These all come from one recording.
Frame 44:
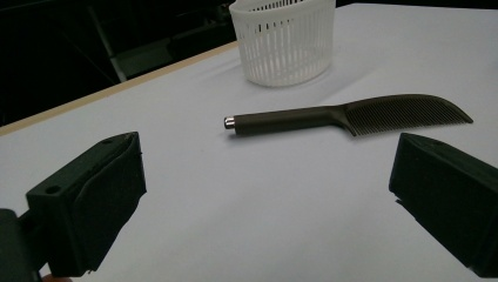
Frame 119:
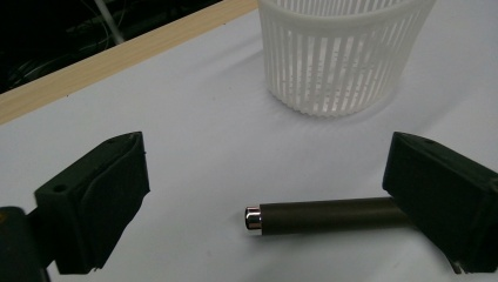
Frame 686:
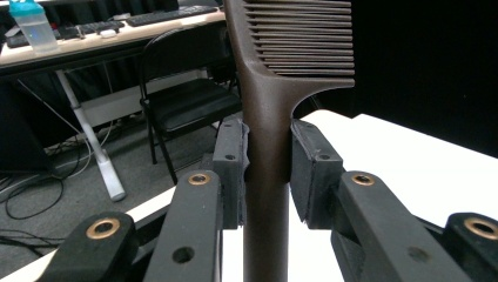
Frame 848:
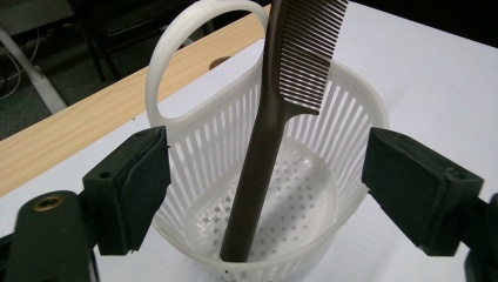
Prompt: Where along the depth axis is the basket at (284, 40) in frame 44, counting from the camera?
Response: The camera is 28.1 centimeters from the basket at (284, 40) in frame 44.

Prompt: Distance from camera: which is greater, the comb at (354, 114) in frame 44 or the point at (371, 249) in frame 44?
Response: The comb at (354, 114) in frame 44, by depth.

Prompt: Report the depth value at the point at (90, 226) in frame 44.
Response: The depth is 6.5 centimeters.

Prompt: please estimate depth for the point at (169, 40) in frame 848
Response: Roughly 10.1 centimeters from the viewpoint.

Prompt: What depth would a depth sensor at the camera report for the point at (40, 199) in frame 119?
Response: Around 5.8 centimeters.

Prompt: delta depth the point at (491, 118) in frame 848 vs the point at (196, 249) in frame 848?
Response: About 8.7 centimeters.

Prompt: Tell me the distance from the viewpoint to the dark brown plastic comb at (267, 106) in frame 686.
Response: The depth is 9.8 centimeters.

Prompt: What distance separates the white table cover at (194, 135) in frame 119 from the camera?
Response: The camera is 21.8 centimeters from the white table cover at (194, 135) in frame 119.

